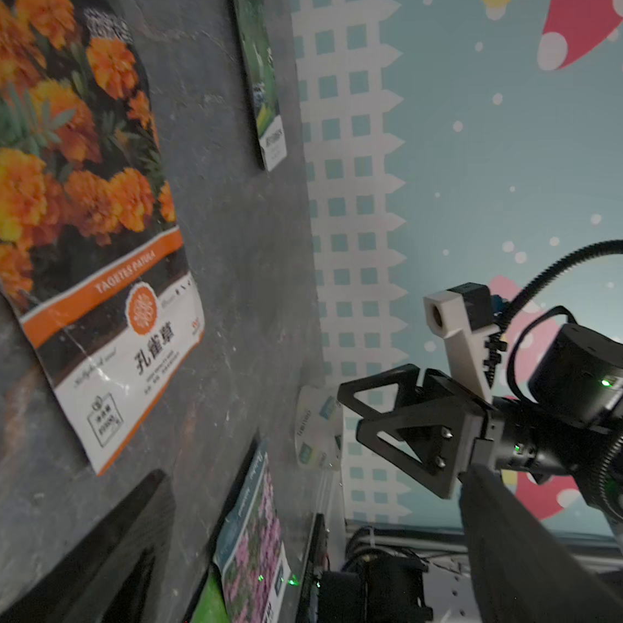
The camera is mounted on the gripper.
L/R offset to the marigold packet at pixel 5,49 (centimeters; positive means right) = -10.3
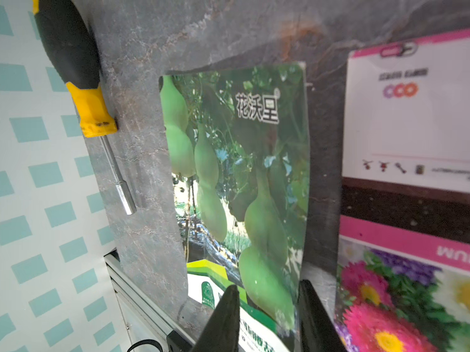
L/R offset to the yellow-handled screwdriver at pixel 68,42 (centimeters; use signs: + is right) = -15.5
